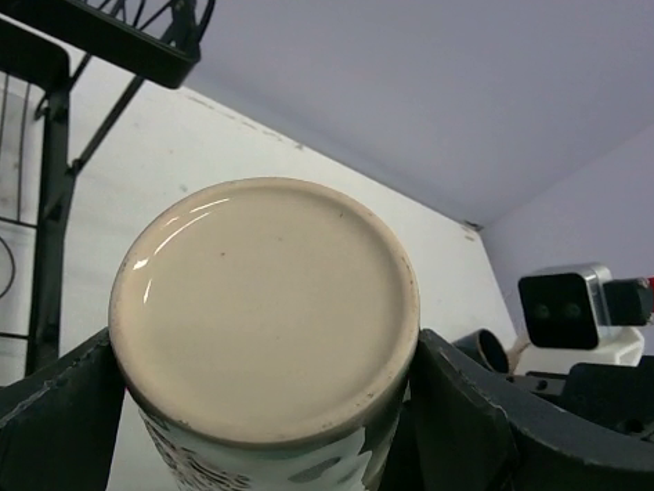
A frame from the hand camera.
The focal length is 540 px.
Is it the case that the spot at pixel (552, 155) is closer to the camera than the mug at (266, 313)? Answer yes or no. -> No.
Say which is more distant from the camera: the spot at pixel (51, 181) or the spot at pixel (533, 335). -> The spot at pixel (51, 181).
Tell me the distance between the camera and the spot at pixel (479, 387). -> Approximately 0.105 meters.
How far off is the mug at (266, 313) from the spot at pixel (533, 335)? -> Approximately 0.216 meters.
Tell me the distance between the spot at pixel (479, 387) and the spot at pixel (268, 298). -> Approximately 0.050 meters.
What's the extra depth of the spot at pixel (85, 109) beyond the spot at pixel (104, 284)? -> Approximately 0.086 meters.
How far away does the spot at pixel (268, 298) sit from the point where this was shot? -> Approximately 0.125 meters.
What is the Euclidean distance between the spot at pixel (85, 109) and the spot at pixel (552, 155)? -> Approximately 0.747 meters.
